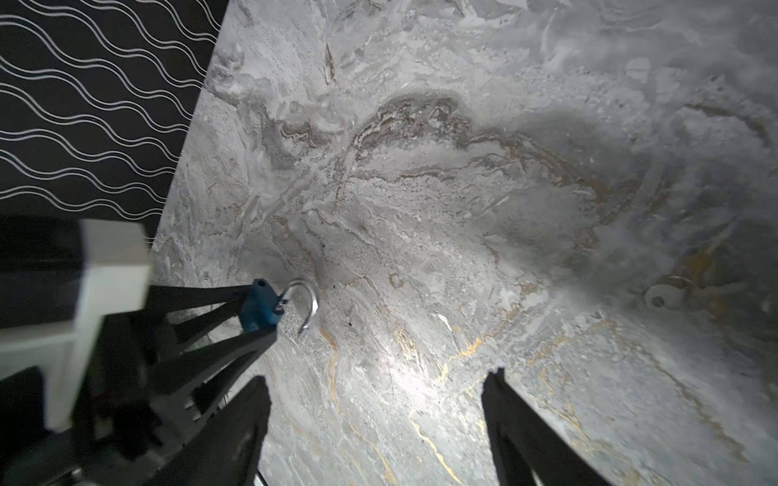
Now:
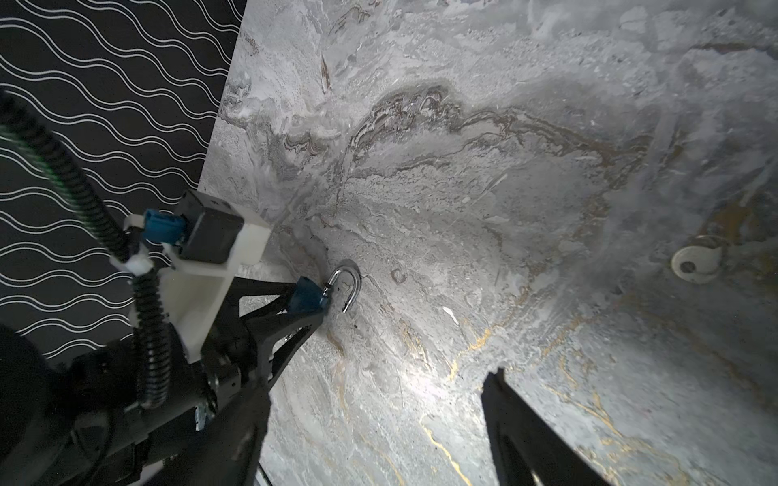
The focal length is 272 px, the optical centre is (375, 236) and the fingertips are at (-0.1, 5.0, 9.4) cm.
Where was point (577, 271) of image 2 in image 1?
[564, 294]
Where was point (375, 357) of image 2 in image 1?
[368, 355]
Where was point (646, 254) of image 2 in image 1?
[625, 286]
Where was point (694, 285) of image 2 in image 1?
[661, 317]
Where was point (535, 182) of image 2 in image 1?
[534, 207]
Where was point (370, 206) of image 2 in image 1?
[371, 209]
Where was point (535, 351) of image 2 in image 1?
[520, 361]
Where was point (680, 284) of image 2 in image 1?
[650, 315]
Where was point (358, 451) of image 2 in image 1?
[346, 440]
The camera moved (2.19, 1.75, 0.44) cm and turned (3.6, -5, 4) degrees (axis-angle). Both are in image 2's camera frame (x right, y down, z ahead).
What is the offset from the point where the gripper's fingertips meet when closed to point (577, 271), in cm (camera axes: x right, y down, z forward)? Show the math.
Same point in image 1: (564, 294)
Lens distortion: small
Without the rotation = (564, 294) rotated by (-3.6, 5, -4) degrees = (609, 301)
Parallax in x = 609 - 577 = 32 px
Pixels from centre = 609 - 375 = 234 px
Depth = (focal length · move right - pixels from centre · move ahead) / parallax = (272 · 2.19 - 234 · 0.44) / 32 = (595.68 - 102.96) / 32 = 492.72 / 32 = 15.4 cm
Right of the camera = (x - centre x) · depth / focal length = (577 - 375) · 15.4 / 272 = 11.4 cm
Down from the camera = (y - centre y) · depth / focal length = (271 - 236) · 15.4 / 272 = 2.0 cm
From the fingertips = (right, down, depth) - fingertips = (11.4, 2.0, 15.4) - (-0.1, 5.0, 9.4) = (11.5, -3.0, 6.0) cm
Between the fingers? no
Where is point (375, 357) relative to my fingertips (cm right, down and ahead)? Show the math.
Same point in image 1: (368, 355)
Lens distortion: small
Without the rotation = (368, 355) rotated by (-3.6, 5, -4) degrees = (401, 376)
Parallax in x = 401 - 375 = 26 px
Pixels from centre = 401 - 375 = 26 px
Depth = (focal length · move right - pixels from centre · move ahead) / parallax = (272 · 2.19 - 26 · 0.44) / 26 = (595.68 - 11.44) / 26 = 584.24 / 26 = 22.5 cm
Right of the camera ≈ 0.0 cm
Down from the camera ≈ 9.4 cm
From the fingertips = (right, down, depth) - fingertips = (0.0, 9.4, 22.5) - (-0.1, 5.0, 9.4) = (0.1, 4.4, 13.1) cm
Between the fingers? no
